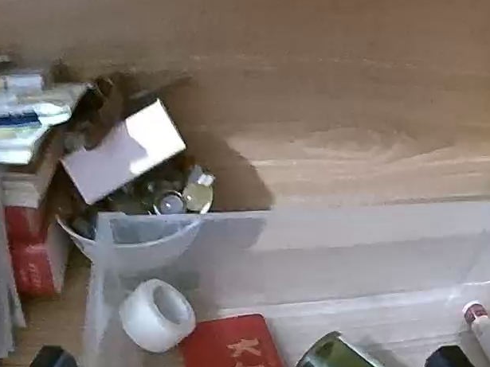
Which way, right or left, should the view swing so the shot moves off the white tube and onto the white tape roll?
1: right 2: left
2
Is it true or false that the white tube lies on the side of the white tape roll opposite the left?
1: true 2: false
1
